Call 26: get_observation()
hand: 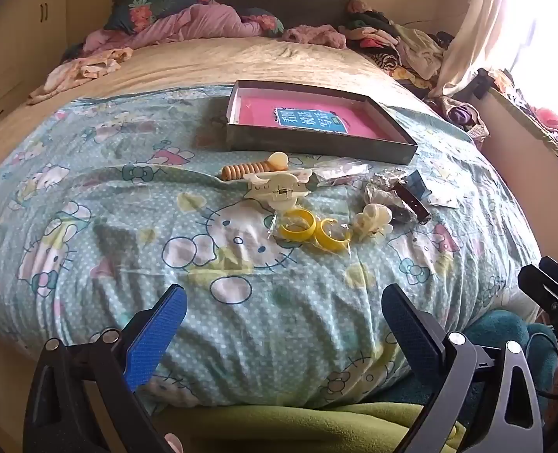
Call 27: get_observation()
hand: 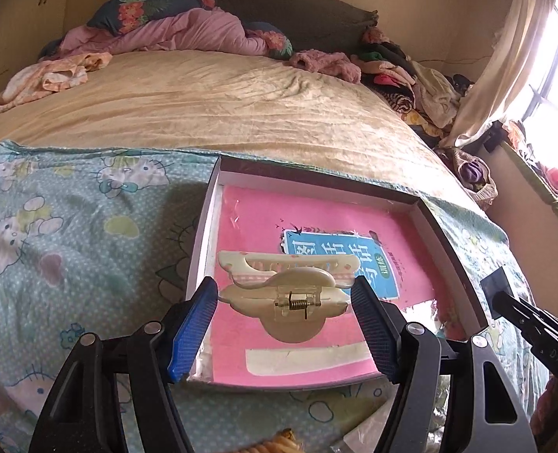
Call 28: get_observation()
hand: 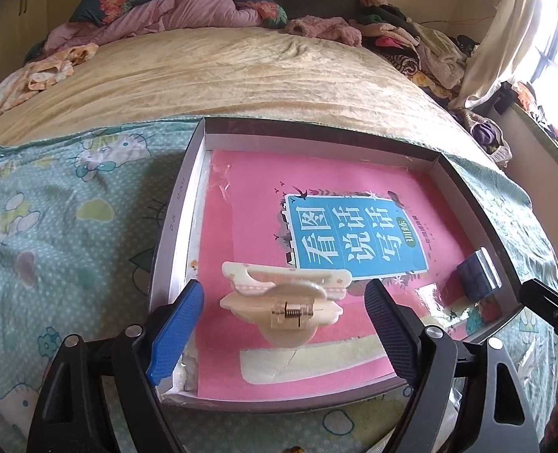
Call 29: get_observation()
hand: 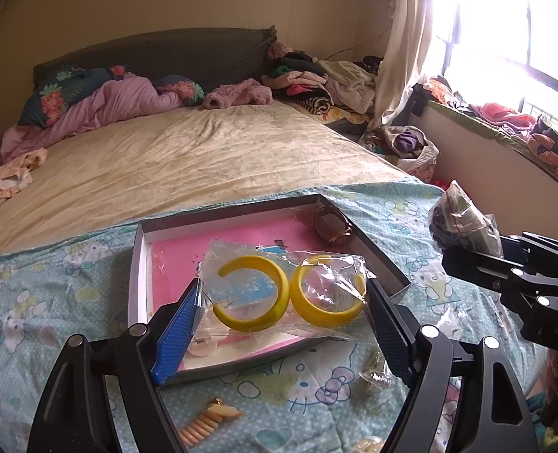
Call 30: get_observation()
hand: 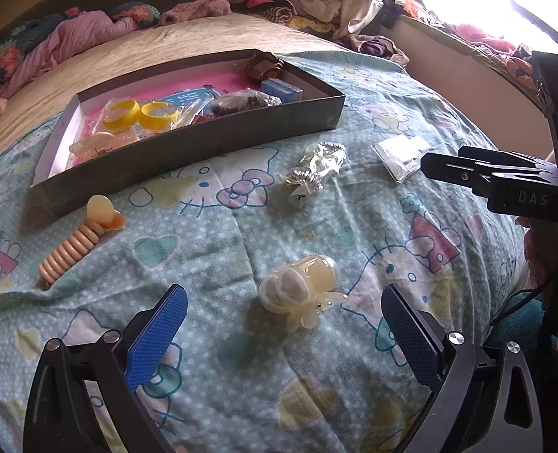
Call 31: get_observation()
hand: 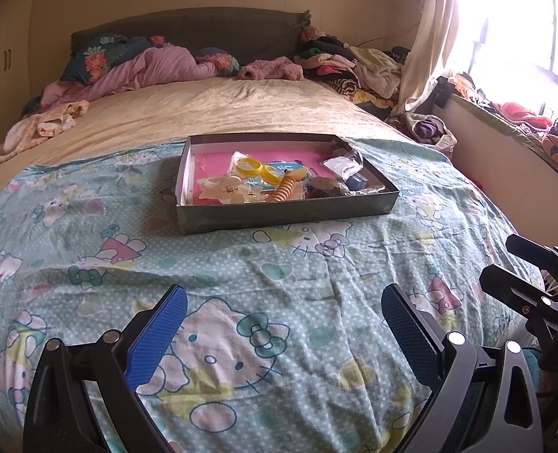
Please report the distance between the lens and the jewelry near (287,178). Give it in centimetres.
The distance from the camera to the jewelry near (287,178) comes out to 30.5 centimeters.

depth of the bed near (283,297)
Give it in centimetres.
The camera is separated from the bed near (283,297) by 21.4 centimeters.

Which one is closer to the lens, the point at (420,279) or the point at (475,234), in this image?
Depth-wise, of the point at (420,279) and the point at (475,234), the nearer is the point at (420,279).

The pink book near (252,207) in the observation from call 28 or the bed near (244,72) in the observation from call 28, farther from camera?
When the pink book near (252,207) in the observation from call 28 and the bed near (244,72) in the observation from call 28 are compared by camera distance, the farther is the bed.

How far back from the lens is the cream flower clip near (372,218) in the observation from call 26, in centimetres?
In camera coordinates, the cream flower clip near (372,218) in the observation from call 26 has a depth of 23.2 centimeters.

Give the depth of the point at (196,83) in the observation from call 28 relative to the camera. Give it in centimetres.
Measured from the camera, the point at (196,83) in the observation from call 28 is 33.9 centimeters away.

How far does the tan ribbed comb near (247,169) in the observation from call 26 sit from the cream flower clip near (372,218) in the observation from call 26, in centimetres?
Measured point to point, the cream flower clip near (372,218) in the observation from call 26 and the tan ribbed comb near (247,169) in the observation from call 26 are 14.7 centimeters apart.

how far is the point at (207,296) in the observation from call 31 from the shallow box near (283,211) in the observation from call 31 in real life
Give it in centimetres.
In the real scene, the shallow box near (283,211) in the observation from call 31 and the point at (207,296) in the observation from call 31 are separated by 13.0 centimeters, point to point.

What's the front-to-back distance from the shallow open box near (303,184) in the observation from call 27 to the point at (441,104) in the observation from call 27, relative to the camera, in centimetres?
The point at (441,104) in the observation from call 27 is farther from the camera than the shallow open box near (303,184) in the observation from call 27 by 89.3 centimeters.

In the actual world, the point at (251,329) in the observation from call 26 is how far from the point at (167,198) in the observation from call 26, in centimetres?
The real-world distance between the point at (251,329) in the observation from call 26 and the point at (167,198) in the observation from call 26 is approximately 16.1 centimeters.

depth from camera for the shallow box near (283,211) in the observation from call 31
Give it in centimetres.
The depth at the shallow box near (283,211) in the observation from call 31 is 27.8 centimeters.

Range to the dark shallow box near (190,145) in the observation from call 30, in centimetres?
The picture puts the dark shallow box near (190,145) in the observation from call 30 at a depth of 17.0 centimeters.

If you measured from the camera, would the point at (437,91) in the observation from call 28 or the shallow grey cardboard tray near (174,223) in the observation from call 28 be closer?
Of the two, the point at (437,91) in the observation from call 28 and the shallow grey cardboard tray near (174,223) in the observation from call 28, the one nearest the camera is the shallow grey cardboard tray near (174,223) in the observation from call 28.

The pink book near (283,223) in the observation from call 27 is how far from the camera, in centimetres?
From where the picture was taken, the pink book near (283,223) in the observation from call 27 is about 25.9 centimeters away.

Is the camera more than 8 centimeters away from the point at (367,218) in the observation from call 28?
Yes.

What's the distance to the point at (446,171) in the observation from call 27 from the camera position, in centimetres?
The range from the camera to the point at (446,171) in the observation from call 27 is 60.1 centimeters.

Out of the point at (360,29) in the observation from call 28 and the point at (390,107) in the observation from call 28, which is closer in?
Between the point at (360,29) in the observation from call 28 and the point at (390,107) in the observation from call 28, the one that comes first in depth is the point at (390,107) in the observation from call 28.

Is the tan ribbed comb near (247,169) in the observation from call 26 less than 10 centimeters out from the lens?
No.

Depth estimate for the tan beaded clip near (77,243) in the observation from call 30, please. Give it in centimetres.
From the lens, the tan beaded clip near (77,243) in the observation from call 30 is about 11.4 centimeters away.

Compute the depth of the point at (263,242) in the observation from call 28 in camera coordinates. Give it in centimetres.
The picture puts the point at (263,242) in the observation from call 28 at a depth of 17.2 centimeters.

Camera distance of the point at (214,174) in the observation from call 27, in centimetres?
The distance from the camera to the point at (214,174) in the observation from call 27 is 23.6 centimeters.

